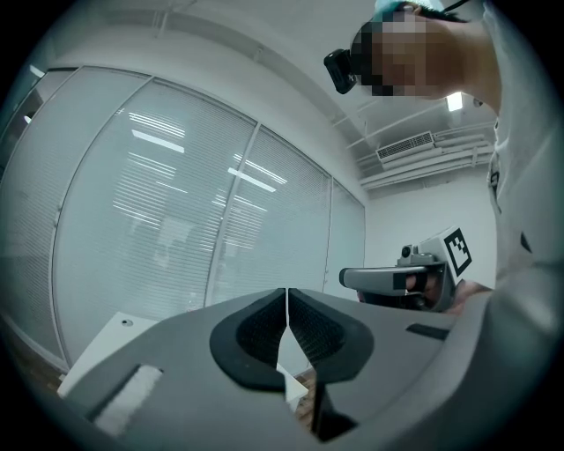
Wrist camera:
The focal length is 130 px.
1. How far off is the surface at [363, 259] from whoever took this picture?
Roughly 185.6 centimeters.
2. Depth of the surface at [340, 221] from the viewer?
The surface at [340, 221] sits about 155.8 centimeters away.
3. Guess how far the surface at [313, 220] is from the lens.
I'd say 127.8 centimeters.
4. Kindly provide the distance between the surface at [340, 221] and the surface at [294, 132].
About 116.3 centimeters, straight-line.
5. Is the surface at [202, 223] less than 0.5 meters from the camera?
No.
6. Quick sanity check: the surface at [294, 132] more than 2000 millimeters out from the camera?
No.
